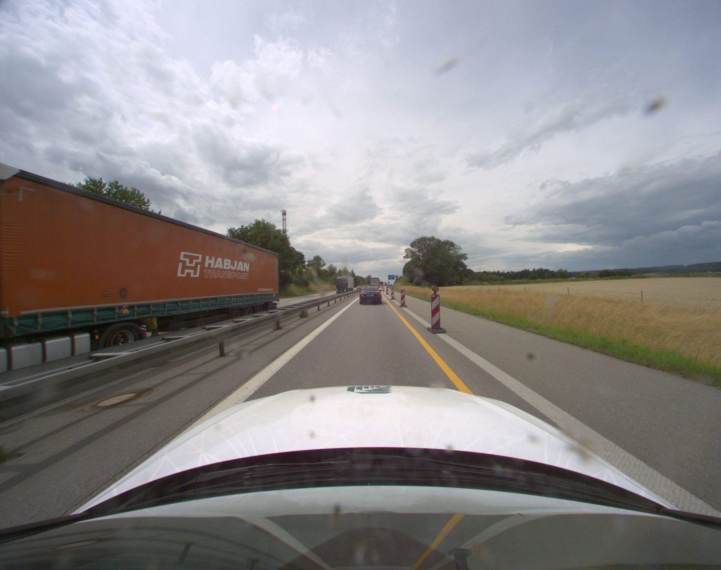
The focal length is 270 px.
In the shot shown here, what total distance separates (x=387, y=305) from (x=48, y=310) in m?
17.1

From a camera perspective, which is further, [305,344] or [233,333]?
[305,344]

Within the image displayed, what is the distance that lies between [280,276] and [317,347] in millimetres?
12946

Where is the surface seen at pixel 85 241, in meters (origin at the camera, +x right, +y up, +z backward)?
(-6.27, 0.92, -6.04)

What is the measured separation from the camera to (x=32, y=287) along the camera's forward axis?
16.8 ft

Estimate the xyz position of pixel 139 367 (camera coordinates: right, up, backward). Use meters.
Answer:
(-3.23, -1.18, -3.86)

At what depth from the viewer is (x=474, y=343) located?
687 cm

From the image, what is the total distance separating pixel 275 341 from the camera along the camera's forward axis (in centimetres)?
791

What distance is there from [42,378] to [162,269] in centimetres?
642

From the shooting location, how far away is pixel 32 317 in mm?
5126

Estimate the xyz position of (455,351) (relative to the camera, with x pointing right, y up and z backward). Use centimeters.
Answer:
(200, -150, -599)

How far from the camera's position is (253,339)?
28.9 feet

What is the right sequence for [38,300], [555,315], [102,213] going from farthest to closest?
[555,315] > [102,213] > [38,300]

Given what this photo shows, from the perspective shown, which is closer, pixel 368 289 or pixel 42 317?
pixel 42 317

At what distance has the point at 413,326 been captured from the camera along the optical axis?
9823 millimetres

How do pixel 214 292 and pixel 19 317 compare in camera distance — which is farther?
pixel 214 292

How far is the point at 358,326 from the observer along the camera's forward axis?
10260 millimetres

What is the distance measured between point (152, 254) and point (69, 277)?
88.4 inches

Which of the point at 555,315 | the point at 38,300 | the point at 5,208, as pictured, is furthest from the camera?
the point at 555,315

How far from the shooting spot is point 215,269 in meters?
11.0

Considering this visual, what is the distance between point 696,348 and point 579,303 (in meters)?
8.95

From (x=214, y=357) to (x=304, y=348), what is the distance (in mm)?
2168

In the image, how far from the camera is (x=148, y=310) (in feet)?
25.4
